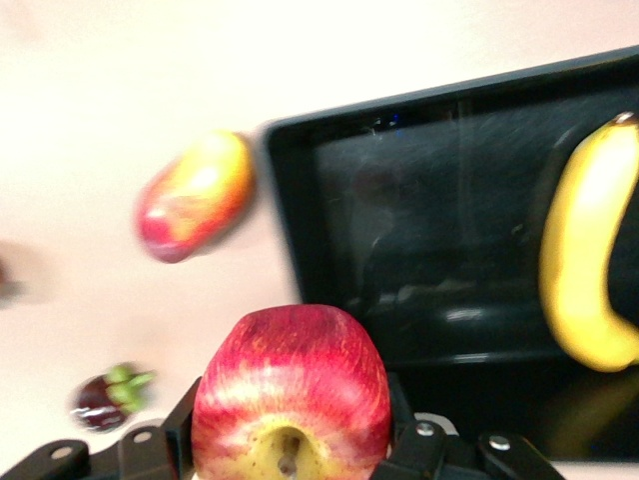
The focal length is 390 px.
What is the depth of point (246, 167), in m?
0.29
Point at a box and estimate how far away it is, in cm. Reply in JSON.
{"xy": [400, 230], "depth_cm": 31.0}
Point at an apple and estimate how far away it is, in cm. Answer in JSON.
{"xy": [289, 401], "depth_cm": 11.4}
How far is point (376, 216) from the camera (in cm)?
31.0
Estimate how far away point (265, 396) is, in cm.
11.4
